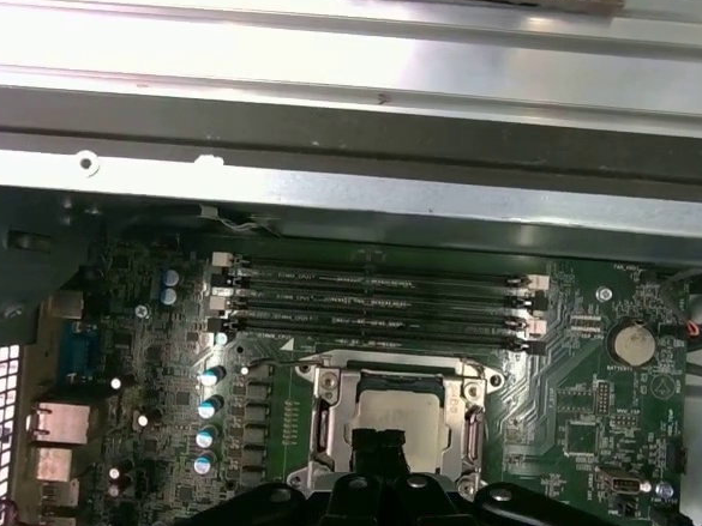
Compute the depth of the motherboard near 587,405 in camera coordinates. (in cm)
~23.6 centimeters
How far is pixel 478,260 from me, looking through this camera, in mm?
~236 millimeters
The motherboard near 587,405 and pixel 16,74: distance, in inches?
~13.8 inches
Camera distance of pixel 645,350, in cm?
~23.1 centimeters
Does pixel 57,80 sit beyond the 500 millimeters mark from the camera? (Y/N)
N
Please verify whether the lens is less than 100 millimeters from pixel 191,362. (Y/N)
N
